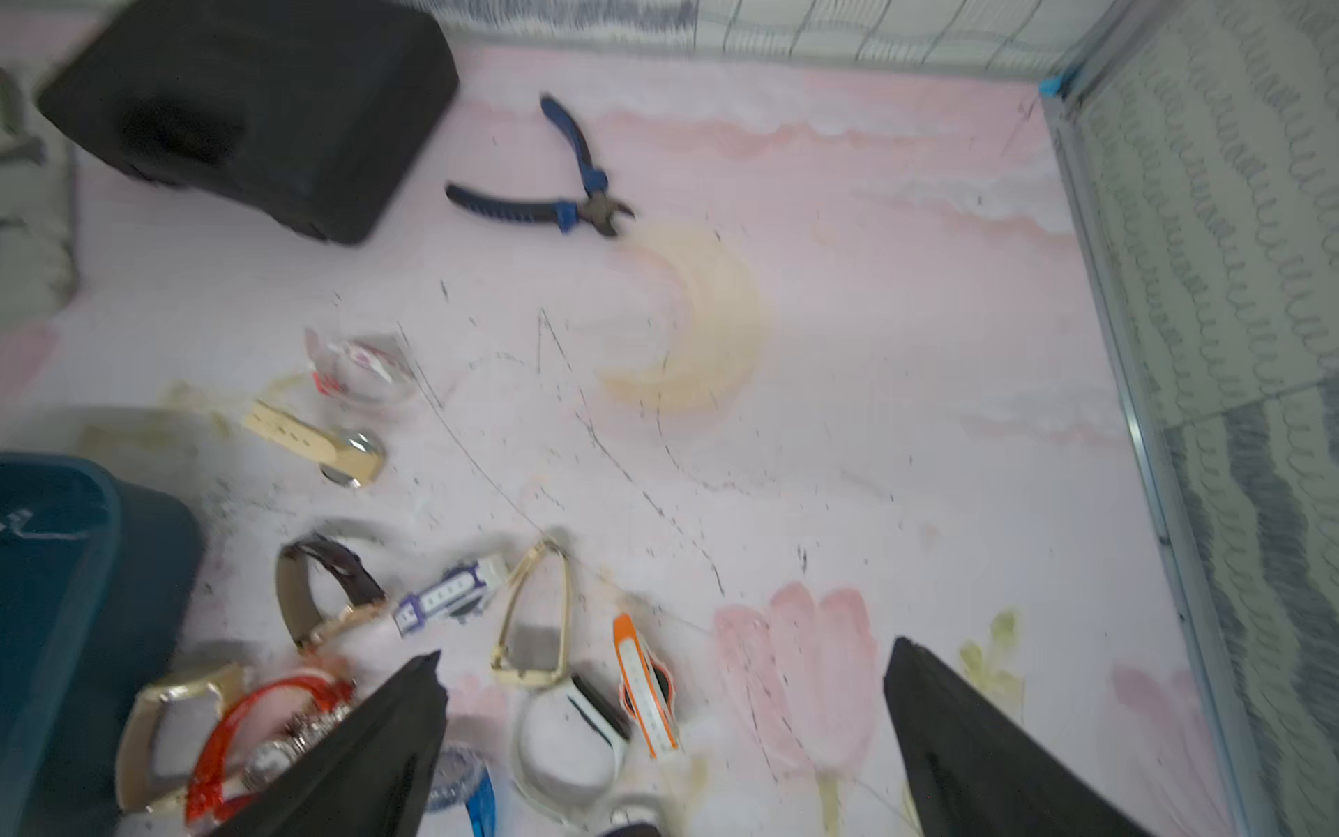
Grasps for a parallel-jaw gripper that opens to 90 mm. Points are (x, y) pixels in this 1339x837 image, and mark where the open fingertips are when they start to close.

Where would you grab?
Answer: [[290, 467], [328, 411]]

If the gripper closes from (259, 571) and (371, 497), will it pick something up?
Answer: No

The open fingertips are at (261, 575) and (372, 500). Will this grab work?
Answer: No

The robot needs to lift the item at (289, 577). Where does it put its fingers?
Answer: [[268, 607], [404, 565]]

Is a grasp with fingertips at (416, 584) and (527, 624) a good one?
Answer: Yes

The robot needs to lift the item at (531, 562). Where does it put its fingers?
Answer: [[499, 693], [519, 536]]

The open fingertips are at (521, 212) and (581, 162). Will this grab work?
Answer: No

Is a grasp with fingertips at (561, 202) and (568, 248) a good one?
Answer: Yes

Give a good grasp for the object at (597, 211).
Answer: [[570, 190], [617, 181]]

